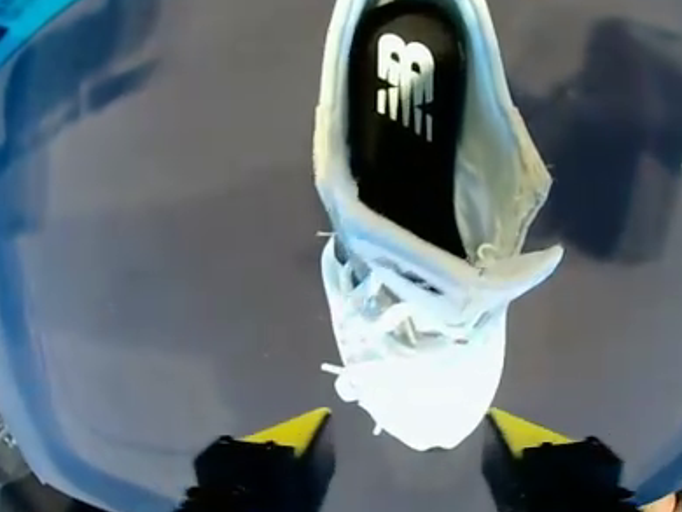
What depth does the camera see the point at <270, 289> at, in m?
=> 0.258
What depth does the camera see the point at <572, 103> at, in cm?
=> 19.6
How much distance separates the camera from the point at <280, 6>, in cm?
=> 21.4
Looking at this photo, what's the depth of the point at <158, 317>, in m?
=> 0.281
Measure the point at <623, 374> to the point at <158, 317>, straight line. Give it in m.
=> 0.394
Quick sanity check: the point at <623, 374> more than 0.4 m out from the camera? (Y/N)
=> N
